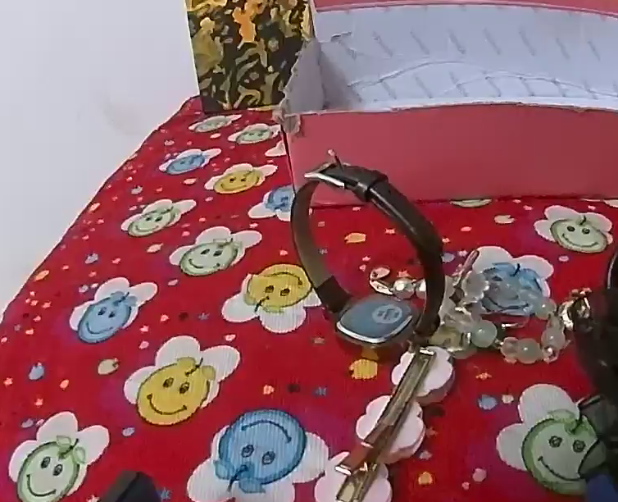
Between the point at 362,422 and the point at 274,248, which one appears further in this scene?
the point at 274,248

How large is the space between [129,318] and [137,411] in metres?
0.050

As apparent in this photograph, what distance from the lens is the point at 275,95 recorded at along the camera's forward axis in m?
0.400

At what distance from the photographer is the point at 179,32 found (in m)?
0.434

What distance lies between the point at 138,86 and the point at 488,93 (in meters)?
0.329

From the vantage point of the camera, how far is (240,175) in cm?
28.9

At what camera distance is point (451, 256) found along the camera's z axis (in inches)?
7.70

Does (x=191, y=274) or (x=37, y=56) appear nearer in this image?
(x=191, y=274)

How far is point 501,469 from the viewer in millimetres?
117

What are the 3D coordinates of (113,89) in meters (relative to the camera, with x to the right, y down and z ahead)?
(-0.202, -0.170, 0.474)

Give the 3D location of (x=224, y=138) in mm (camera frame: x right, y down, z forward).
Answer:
(-60, -81, 350)

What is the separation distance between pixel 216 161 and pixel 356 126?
4.98 inches

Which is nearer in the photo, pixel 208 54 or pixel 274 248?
pixel 274 248

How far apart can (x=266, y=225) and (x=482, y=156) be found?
0.103m

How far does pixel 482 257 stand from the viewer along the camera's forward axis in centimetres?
19.3

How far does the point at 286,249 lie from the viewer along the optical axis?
21.7cm

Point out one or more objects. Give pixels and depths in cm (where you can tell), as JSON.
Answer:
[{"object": "pink flower hair clip", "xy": [386, 431], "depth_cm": 12.4}, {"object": "pale green bead bracelet", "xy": [509, 324]}, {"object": "black-strap watch", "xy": [370, 275], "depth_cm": 19.4}, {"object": "open pink box", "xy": [533, 156], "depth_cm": 20.9}]

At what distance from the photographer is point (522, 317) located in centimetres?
16.1
